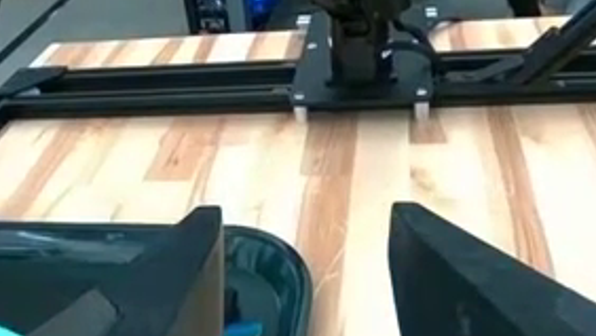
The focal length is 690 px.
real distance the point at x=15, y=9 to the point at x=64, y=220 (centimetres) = 323
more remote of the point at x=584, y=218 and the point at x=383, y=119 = point at x=383, y=119
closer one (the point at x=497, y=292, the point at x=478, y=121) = point at x=497, y=292
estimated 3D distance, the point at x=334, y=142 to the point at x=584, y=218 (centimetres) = 20
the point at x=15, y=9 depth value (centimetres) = 337
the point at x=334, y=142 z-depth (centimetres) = 59
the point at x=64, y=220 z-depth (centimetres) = 53
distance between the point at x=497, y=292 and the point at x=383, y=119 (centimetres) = 54
